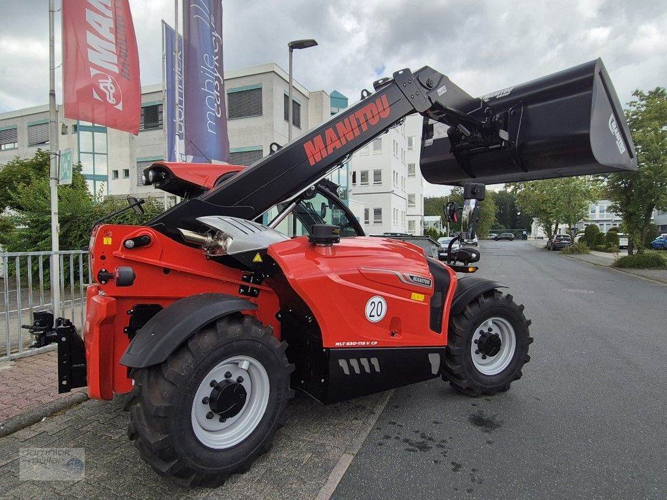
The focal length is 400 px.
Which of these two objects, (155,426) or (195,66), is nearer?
(155,426)

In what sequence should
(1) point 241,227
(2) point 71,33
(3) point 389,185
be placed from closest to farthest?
(1) point 241,227 → (2) point 71,33 → (3) point 389,185

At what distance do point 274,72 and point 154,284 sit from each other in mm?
20779

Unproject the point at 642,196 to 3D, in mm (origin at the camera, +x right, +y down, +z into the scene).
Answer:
(14593, -2506, 18859)

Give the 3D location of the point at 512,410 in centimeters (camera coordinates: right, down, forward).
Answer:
(162, 146, 362)

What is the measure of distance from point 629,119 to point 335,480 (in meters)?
23.8

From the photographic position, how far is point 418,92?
391 cm

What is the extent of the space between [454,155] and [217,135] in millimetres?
6376

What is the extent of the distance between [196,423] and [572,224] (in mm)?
41316

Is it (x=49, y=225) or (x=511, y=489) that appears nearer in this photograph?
(x=511, y=489)

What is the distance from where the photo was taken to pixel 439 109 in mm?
4113

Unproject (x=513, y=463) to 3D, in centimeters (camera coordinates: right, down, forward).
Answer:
(125, 148, 276)

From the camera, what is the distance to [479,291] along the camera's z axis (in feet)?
12.6

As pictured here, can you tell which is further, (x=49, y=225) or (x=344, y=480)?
(x=49, y=225)

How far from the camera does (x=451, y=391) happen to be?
13.1 ft

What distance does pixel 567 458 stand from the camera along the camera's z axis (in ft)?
9.32

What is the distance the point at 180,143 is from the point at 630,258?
21.4 m

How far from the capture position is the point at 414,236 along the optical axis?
797 centimetres

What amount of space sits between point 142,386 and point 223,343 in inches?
20.0

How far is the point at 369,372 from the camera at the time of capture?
10.1ft

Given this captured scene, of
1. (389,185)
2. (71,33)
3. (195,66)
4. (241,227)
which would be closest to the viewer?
(241,227)

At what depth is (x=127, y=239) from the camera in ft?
9.07

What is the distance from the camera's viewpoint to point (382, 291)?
311cm
